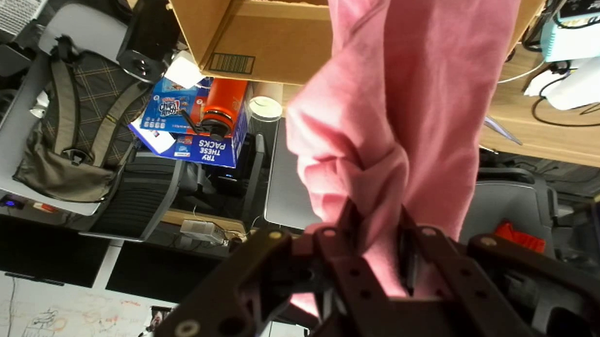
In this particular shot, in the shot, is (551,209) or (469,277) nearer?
(469,277)

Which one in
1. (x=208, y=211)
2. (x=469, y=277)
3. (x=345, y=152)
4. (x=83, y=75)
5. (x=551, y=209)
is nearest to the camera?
(x=469, y=277)

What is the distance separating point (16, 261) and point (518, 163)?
3415 millimetres

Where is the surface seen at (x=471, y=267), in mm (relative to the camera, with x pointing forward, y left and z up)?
(99, -48, -28)

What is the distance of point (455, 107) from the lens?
168mm

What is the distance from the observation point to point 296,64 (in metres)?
0.61

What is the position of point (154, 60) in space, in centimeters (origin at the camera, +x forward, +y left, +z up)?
(77.6, 31.4, 23.4)

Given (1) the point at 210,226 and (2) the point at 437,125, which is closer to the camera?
(2) the point at 437,125

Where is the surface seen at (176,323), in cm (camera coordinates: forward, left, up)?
(8.4, 2.9, -3.6)

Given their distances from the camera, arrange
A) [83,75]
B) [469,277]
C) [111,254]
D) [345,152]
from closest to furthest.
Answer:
1. [469,277]
2. [345,152]
3. [83,75]
4. [111,254]

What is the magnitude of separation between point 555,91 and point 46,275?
3083 millimetres

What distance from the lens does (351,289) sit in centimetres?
9.0

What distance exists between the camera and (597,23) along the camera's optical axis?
59.1cm

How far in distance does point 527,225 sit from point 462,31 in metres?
2.26

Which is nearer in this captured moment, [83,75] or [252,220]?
[83,75]

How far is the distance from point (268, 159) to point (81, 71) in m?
1.79

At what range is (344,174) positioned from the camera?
0.479ft

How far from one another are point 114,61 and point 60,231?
1906mm

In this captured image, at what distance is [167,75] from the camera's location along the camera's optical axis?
854 millimetres

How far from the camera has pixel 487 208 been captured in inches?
82.31

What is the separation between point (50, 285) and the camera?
8.557ft

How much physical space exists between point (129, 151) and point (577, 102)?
5.206 ft

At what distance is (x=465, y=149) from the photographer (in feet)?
0.55
